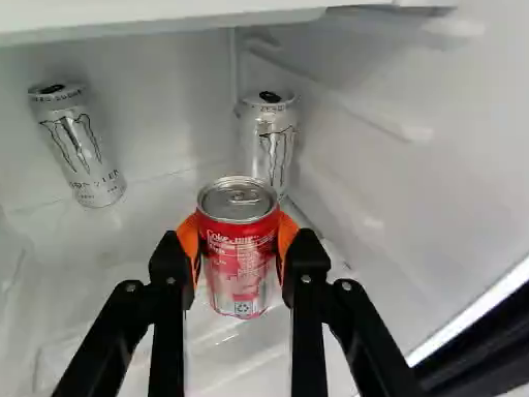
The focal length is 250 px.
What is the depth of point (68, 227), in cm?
39.5
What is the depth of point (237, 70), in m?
0.357
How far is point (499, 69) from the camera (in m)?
0.118
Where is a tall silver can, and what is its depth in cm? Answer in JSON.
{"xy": [64, 117], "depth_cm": 25.5}
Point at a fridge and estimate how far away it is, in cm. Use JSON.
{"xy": [408, 30], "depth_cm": 15.1}
